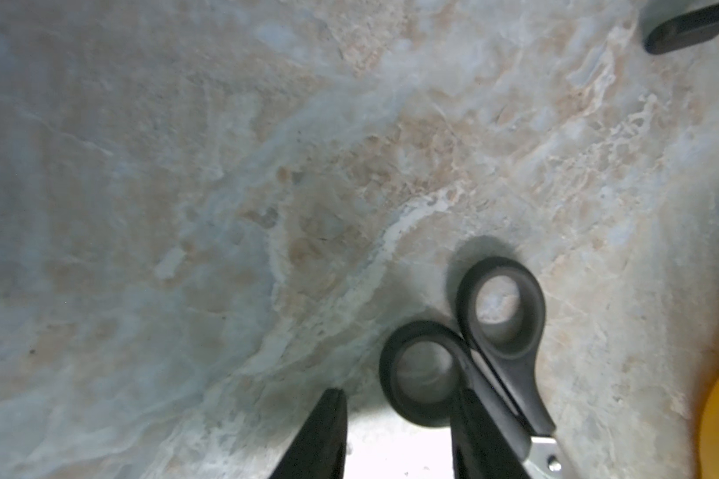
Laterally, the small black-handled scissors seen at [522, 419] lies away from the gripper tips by 2in to the right.
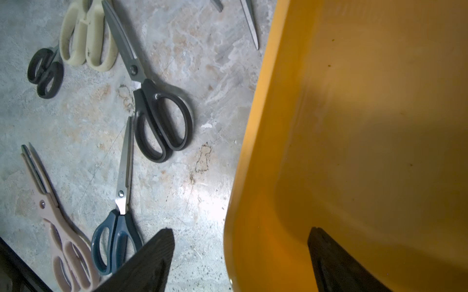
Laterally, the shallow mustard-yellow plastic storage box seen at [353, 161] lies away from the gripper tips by 3in to the right.
